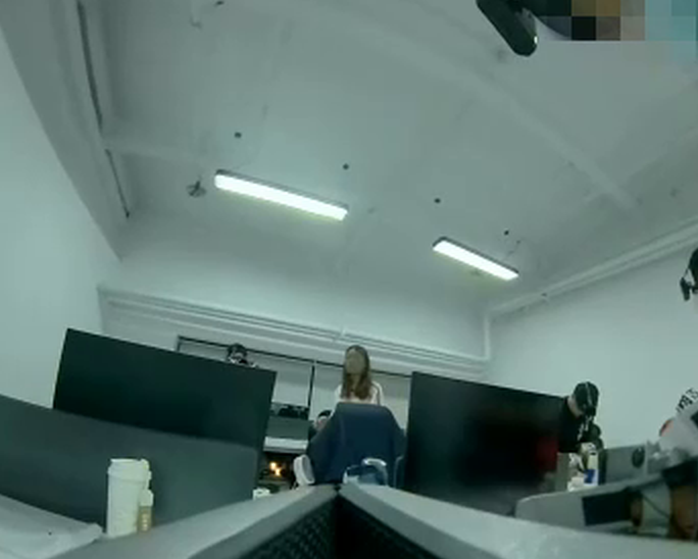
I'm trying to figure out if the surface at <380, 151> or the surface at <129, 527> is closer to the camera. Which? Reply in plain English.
Closer: the surface at <129, 527>

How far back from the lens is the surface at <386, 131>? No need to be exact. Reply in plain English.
2.6 metres, roughly.

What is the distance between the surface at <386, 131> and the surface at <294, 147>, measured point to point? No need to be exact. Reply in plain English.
Roughly 0.9 metres.

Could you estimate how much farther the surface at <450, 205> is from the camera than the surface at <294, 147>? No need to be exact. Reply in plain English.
I'd say 0.5 metres.

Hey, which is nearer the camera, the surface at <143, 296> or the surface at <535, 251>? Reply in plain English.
That would be the surface at <143, 296>.

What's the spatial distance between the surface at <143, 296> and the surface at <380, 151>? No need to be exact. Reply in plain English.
Just about 2.8 metres.

